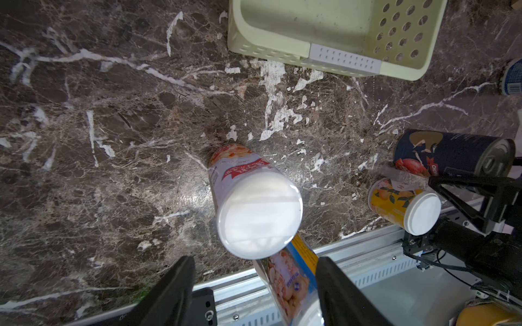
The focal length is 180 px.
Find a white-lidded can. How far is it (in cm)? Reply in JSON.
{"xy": [258, 201], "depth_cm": 12.7}
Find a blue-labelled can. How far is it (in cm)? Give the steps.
Pixel: (430, 153)
Edge pixels: (452, 175), (456, 133)
Apparent size = sqrt((456 - 452)^2 + (175 - 133)^2) = 42 px
Physical size ≈ 6.0 cm
Depth = focal length * physical size / apparent size = 180 * 6.0 / 42 = 25.7 cm
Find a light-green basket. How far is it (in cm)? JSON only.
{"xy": [350, 37], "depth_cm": 24.8}
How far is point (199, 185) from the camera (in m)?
0.236
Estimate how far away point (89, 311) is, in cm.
23.3
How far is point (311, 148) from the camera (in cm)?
27.3
